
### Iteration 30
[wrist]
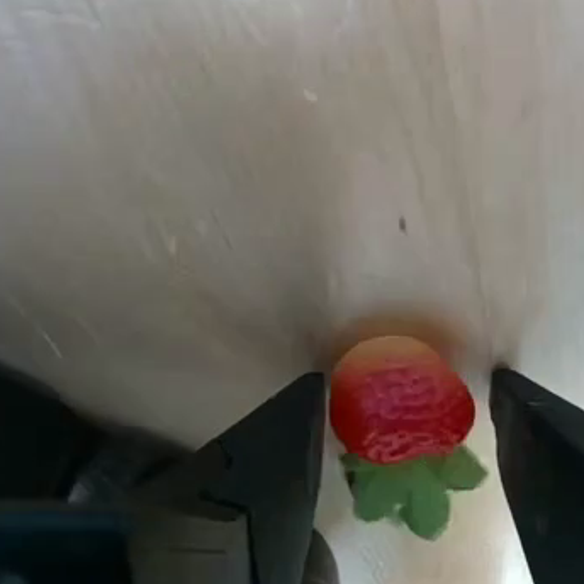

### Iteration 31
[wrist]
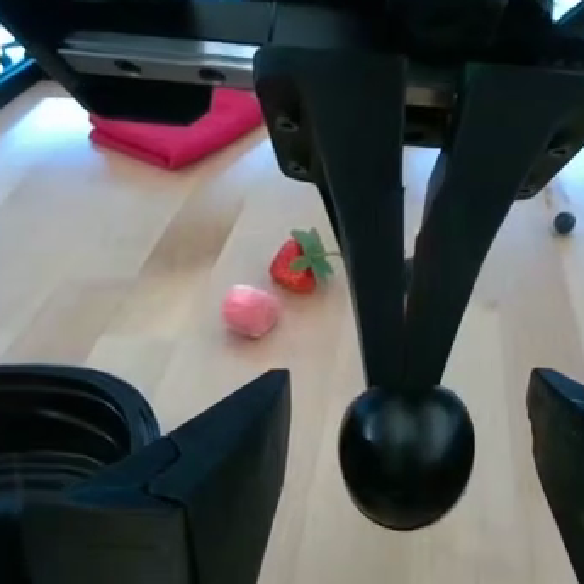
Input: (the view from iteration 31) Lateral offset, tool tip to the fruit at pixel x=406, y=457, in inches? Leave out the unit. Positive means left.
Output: +0.1

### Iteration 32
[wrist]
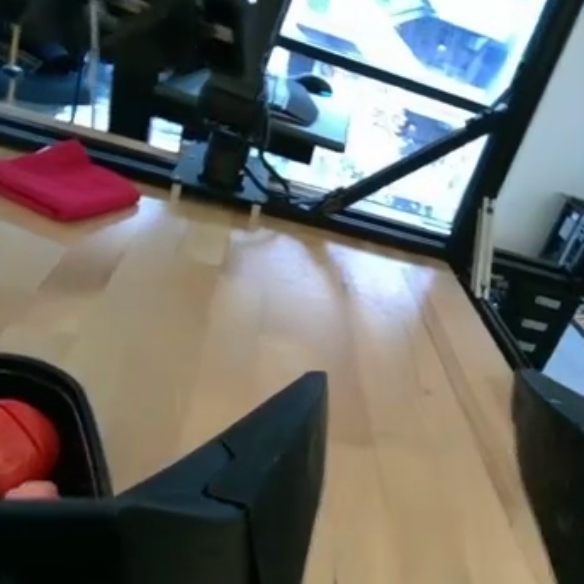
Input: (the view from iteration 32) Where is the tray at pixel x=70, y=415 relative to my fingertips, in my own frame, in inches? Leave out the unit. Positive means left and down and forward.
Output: (+6.7, +4.1, +6.4)
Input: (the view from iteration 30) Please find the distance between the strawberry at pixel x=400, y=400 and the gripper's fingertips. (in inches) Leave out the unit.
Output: 0.7
